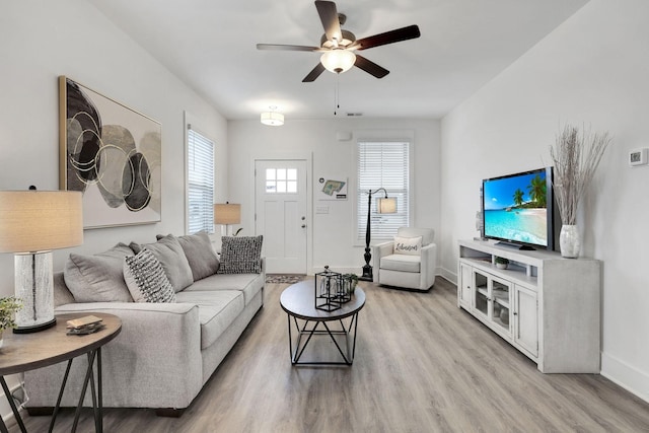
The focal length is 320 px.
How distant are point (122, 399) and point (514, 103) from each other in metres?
4.13

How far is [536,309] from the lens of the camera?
2.38m

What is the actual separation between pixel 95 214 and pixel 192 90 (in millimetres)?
2316

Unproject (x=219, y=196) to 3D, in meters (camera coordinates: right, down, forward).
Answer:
(-1.69, -0.33, 5.19)

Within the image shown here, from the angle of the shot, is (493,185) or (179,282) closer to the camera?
(179,282)

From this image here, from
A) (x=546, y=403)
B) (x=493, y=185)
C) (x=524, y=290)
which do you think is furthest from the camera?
(x=493, y=185)

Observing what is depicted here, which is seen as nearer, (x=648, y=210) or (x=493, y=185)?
(x=648, y=210)

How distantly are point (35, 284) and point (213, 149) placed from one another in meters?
3.70

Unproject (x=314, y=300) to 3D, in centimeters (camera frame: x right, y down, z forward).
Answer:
(-7, 65, 248)

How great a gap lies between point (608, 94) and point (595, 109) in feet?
0.41

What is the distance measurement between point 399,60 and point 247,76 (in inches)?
66.4

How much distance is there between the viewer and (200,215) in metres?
4.49

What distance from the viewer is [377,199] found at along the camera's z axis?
209 inches

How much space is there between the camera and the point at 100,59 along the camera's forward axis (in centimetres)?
250

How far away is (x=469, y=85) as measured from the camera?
13.1 feet

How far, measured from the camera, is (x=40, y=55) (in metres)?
1.98

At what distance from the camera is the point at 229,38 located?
2854 mm

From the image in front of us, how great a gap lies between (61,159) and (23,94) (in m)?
0.41

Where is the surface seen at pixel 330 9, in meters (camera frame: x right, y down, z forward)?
(0.03, -1.26, 1.96)

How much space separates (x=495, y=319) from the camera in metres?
2.97

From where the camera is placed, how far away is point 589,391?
207 centimetres

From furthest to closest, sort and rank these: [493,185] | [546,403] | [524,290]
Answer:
[493,185], [524,290], [546,403]

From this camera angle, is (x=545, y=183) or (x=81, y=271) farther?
(x=545, y=183)
